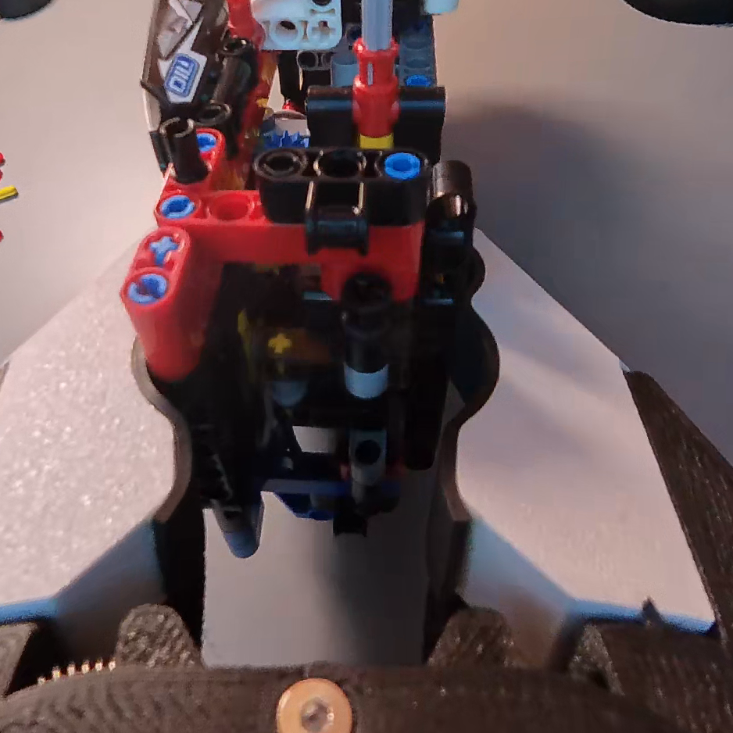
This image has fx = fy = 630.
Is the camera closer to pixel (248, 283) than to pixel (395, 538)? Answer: yes
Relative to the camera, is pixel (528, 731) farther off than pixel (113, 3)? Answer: no
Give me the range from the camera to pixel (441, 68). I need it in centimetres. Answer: ~29.8 cm
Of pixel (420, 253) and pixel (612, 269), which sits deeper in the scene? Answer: pixel (612, 269)
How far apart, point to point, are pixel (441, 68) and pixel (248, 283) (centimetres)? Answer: ~24.5 cm
